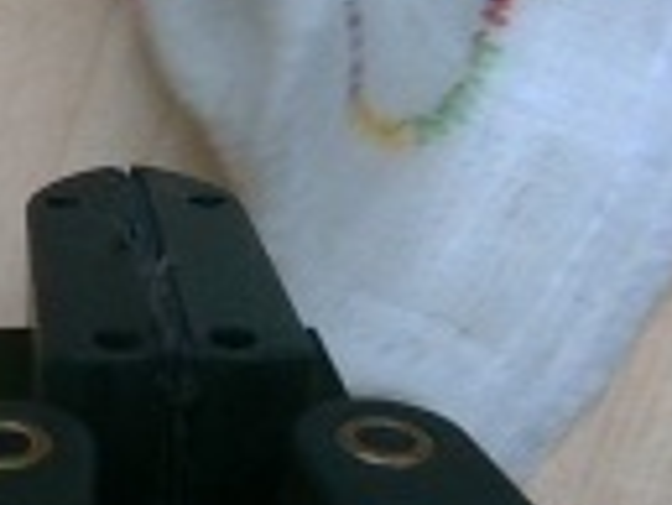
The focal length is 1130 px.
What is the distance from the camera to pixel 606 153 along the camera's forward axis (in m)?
0.117

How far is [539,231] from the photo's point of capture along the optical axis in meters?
0.111

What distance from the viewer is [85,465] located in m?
0.075

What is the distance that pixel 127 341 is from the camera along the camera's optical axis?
0.295 ft

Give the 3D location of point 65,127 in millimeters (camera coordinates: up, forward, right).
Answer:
(16, 145, -35)

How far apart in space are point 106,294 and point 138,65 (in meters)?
0.062

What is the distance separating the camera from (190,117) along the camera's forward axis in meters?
0.142

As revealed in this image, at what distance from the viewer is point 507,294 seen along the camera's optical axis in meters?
0.109

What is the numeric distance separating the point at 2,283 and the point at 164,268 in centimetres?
4.4

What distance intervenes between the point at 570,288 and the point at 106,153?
62mm

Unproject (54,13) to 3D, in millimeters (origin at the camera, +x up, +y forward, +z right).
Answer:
(33, 151, -38)

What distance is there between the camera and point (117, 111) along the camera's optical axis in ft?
0.480

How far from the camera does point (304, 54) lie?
0.399 ft

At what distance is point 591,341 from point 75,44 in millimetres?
78

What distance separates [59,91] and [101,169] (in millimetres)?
18

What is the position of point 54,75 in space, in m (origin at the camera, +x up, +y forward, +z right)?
(0.024, 0.148, -0.037)

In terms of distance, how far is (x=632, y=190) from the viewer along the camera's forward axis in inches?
4.55
